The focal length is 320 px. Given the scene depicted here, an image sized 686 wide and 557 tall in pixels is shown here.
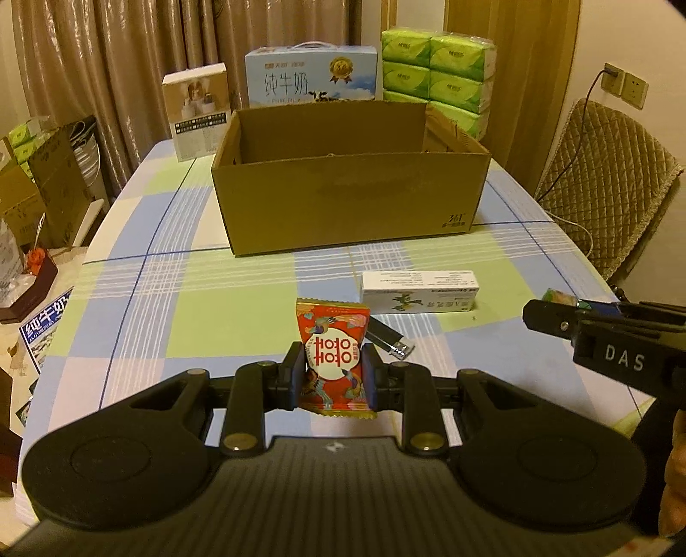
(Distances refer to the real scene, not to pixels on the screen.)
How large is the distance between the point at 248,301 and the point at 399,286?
6.51 inches

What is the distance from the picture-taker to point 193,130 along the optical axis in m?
0.562

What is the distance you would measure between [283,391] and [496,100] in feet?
3.160

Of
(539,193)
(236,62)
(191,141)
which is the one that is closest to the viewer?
(191,141)

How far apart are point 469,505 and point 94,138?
1725 mm

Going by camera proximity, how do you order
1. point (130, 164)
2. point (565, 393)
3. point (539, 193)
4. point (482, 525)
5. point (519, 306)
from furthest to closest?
1. point (130, 164)
2. point (539, 193)
3. point (519, 306)
4. point (565, 393)
5. point (482, 525)

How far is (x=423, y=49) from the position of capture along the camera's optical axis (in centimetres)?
57.0

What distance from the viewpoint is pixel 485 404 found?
72mm

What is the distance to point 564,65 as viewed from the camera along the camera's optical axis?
2.147 ft

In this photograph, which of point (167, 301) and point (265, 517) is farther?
point (167, 301)

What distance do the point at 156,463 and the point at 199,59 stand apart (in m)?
1.575

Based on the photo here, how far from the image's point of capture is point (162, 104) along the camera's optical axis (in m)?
1.244

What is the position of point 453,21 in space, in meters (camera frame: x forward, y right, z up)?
(0.567, 0.295, 0.623)

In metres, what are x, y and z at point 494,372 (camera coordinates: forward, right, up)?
(0.281, 0.161, -0.100)

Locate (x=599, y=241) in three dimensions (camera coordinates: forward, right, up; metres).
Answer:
(0.670, 0.749, 0.090)

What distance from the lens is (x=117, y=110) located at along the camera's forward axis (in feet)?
3.830

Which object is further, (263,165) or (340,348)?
(263,165)

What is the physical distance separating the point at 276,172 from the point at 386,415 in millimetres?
262

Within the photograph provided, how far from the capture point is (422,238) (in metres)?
0.430

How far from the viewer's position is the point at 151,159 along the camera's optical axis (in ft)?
2.040

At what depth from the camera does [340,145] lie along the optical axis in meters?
0.525

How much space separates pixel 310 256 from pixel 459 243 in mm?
206

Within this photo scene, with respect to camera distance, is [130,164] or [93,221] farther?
[130,164]
